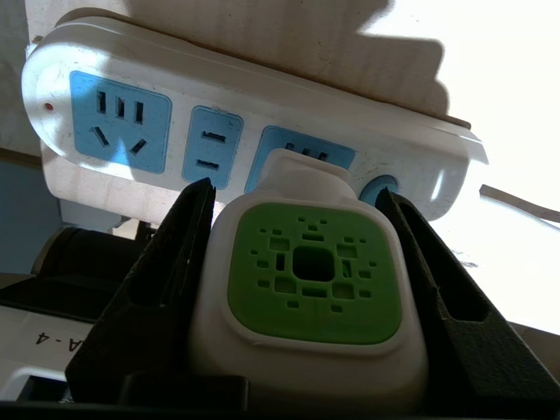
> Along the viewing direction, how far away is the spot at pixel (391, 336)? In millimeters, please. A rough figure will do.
around 79 mm
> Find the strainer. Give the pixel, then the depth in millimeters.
can't see any strainer
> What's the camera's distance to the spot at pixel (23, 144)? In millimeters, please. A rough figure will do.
around 1171 mm
